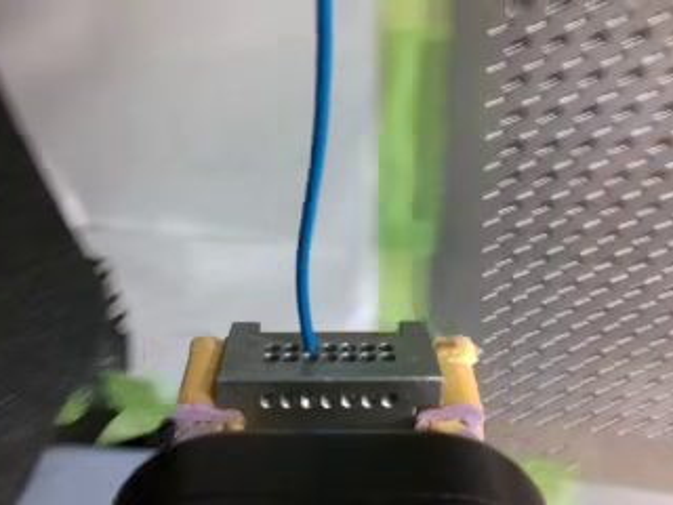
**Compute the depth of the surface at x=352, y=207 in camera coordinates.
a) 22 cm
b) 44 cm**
b

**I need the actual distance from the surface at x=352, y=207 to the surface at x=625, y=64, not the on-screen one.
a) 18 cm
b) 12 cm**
a

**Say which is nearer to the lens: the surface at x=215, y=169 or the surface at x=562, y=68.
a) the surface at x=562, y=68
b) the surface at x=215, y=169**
a

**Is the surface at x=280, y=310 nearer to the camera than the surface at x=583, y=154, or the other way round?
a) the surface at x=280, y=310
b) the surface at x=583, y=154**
b

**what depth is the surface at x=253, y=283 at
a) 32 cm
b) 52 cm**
b

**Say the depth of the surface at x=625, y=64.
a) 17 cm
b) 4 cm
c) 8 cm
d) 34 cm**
d

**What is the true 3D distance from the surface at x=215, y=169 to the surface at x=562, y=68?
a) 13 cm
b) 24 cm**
b

